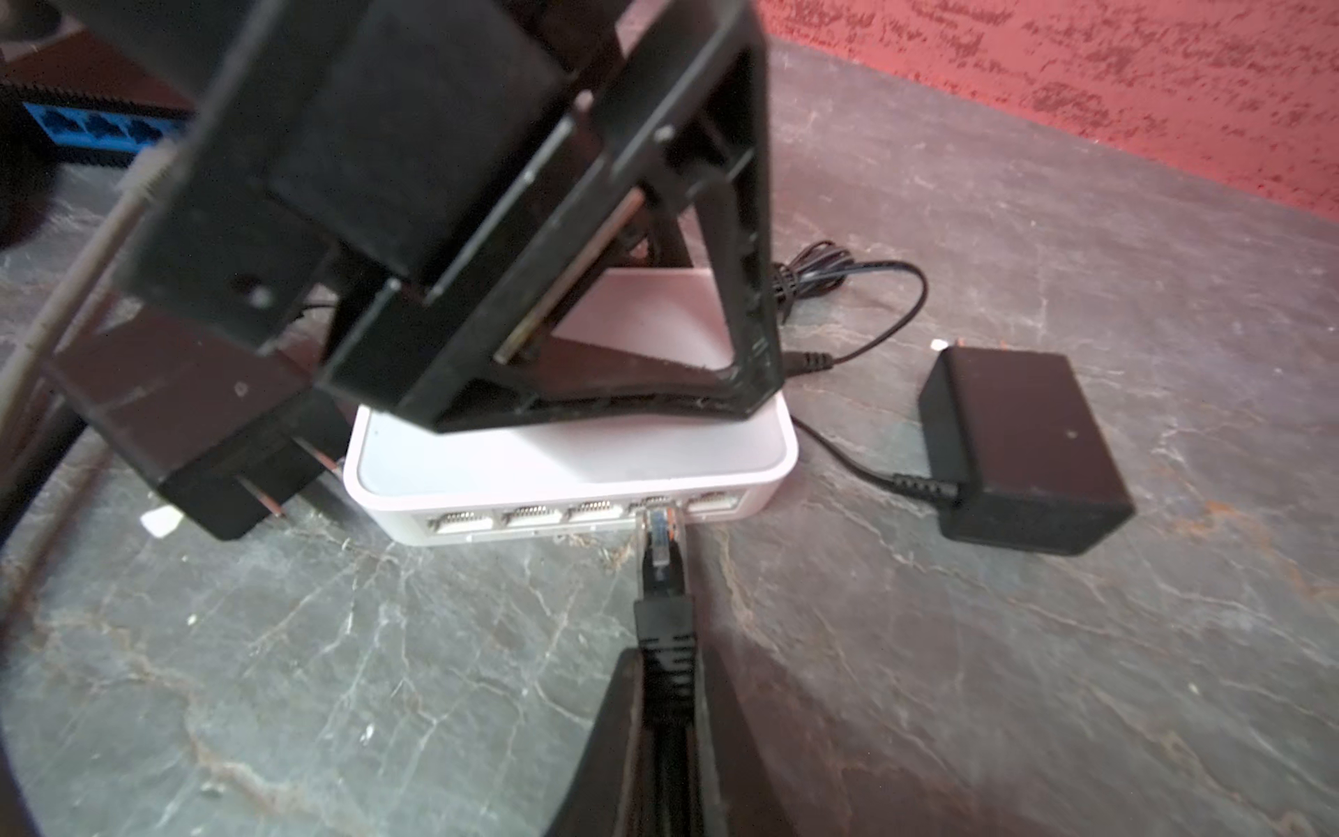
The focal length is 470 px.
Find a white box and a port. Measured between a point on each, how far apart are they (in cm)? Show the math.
White box: at (560, 478), depth ≈ 10.5 cm
Port: at (457, 521), depth ≈ 10.7 cm
Difference in the image plane ≈ 2.5 cm
Depth difference = 10.7 - 10.5 = 0.2 cm
Total distance = √(difference in the image plane² + depth difference²) = √(2.5² + 0.2²) = 2.5 cm
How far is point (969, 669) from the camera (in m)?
0.11
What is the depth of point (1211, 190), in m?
0.29
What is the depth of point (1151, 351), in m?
0.19
